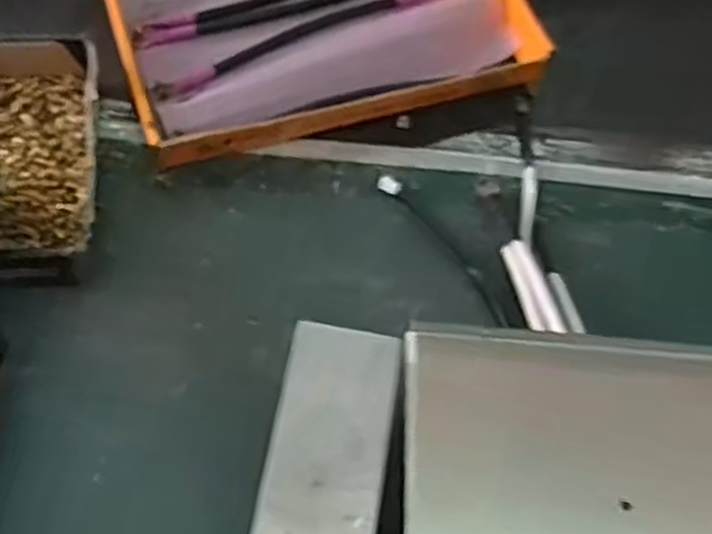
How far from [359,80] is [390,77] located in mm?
27

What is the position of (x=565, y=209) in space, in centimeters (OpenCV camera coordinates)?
(16.8, -4.8, 67.8)

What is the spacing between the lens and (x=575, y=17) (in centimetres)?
77.4

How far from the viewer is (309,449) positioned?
42.4 cm

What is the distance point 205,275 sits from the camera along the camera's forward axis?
58.7 cm

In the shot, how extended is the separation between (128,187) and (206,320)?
126 mm

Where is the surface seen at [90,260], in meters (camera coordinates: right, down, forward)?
(-0.199, -0.004, 0.565)

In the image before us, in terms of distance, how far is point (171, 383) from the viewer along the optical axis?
549mm

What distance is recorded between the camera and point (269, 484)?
1.359 feet

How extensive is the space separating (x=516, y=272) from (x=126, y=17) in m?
0.397

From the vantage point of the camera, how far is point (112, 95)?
24.93 inches

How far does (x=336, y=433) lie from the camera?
1.410ft

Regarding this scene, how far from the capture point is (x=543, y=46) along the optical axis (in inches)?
27.18

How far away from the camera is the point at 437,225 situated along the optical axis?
2.077 feet

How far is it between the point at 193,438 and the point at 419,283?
20.5 cm

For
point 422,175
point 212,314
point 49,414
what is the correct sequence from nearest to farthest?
point 49,414 < point 212,314 < point 422,175

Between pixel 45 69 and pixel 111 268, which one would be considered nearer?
pixel 111 268

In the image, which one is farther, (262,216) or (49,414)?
(262,216)

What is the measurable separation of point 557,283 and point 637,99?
242mm

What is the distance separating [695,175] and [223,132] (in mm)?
391

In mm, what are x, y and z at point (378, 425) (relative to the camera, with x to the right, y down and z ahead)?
(10, 85, 433)

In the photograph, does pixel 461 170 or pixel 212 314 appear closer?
pixel 212 314

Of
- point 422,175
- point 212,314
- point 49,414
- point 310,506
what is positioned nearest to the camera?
point 310,506
